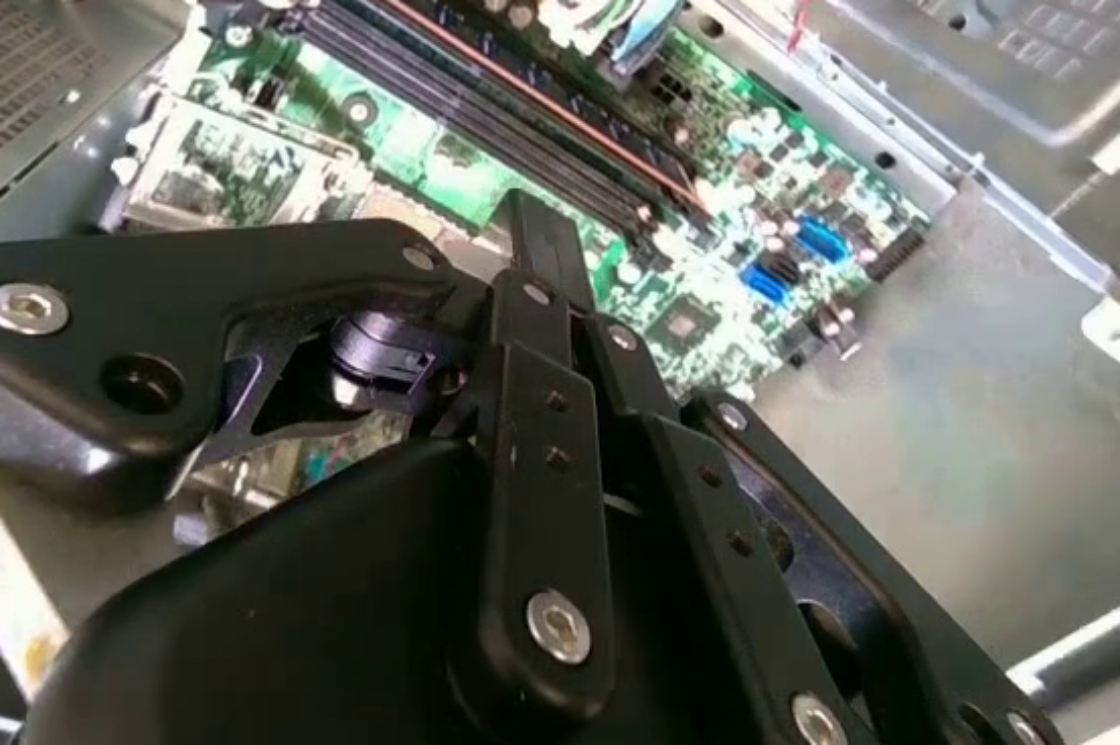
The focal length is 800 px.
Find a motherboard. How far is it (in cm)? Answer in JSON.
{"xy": [412, 86], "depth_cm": 25.5}
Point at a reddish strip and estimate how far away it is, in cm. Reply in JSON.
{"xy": [525, 88], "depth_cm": 23.4}
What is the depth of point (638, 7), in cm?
20.8
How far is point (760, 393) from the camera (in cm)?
32.9
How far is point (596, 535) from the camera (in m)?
0.074
